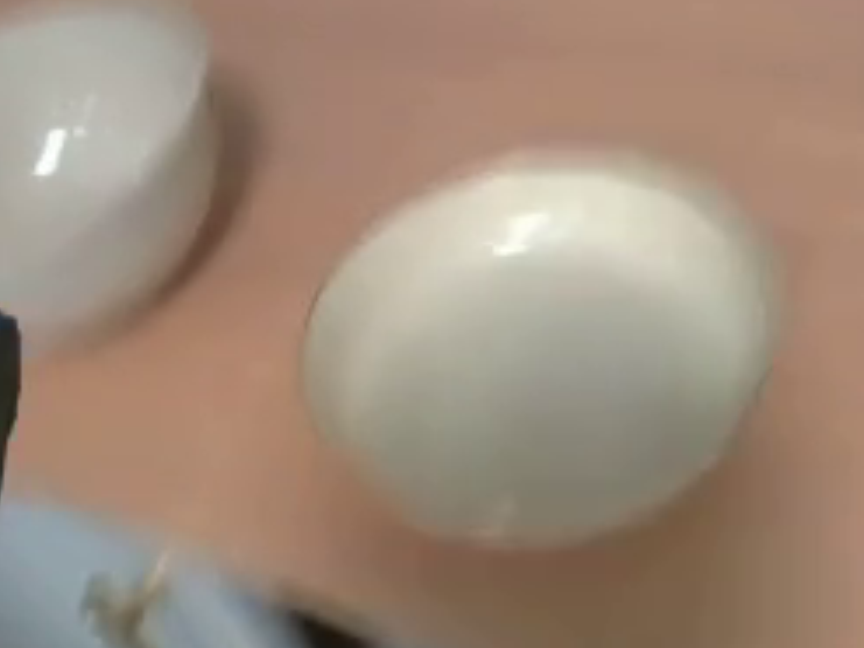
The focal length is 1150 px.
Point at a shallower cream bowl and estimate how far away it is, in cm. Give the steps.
Pixel: (540, 345)
Edges: (385, 497), (706, 195)
Span in the image = √((706 - 385)² + (497 - 195)²) = 441 px
Real span ≈ 13.3 cm
Distance from the camera = focal length · real span / span in the image = 1150 · 13.3 / 441 = 34.7 cm
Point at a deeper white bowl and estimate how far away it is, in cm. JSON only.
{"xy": [19, 155], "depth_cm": 45.9}
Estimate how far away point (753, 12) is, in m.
0.455
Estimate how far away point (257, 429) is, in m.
0.349
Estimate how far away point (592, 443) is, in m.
0.321
